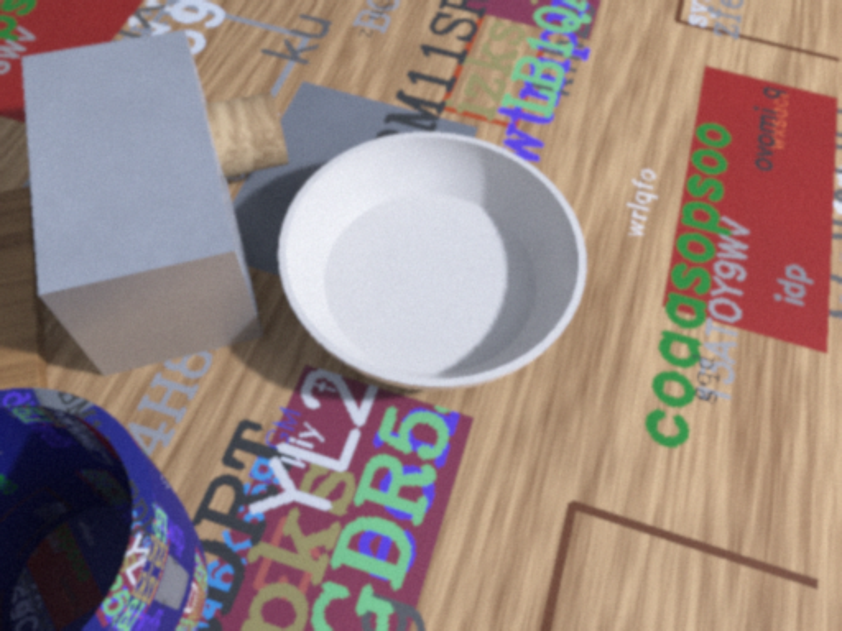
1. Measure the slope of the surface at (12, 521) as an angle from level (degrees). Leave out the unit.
85
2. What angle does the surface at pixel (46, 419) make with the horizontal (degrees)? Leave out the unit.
90
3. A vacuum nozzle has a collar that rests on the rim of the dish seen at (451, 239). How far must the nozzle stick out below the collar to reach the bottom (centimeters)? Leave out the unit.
2.3
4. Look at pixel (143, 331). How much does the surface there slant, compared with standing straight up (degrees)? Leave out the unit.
0
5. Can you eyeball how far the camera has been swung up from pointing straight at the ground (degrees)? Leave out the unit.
30
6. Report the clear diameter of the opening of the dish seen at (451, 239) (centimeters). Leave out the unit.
11.4
